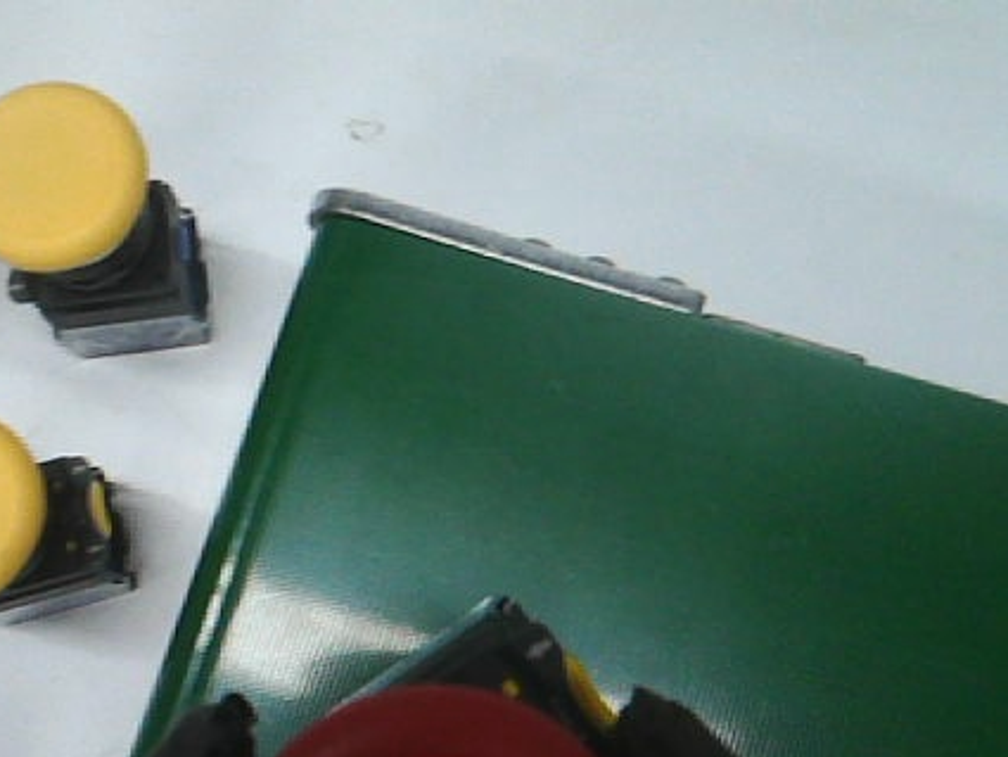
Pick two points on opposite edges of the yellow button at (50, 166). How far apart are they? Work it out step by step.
Physical span ≈ 3.7 cm
Edges: (50, 84), (50, 271)
Span in pixels = 271 - 84 = 187 px
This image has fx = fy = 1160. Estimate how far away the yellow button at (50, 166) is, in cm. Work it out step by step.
Depth = focal length · physical span / span in pixels = 1160 · 3.7 / 187 = 23.0 cm
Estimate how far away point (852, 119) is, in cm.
30.7
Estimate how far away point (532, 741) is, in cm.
10.6
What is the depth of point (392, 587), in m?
0.220
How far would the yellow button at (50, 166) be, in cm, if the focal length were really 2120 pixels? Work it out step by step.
Depth = focal length · physical span / span in pixels = 2120 · 3.7 / 187 = 41.9 cm
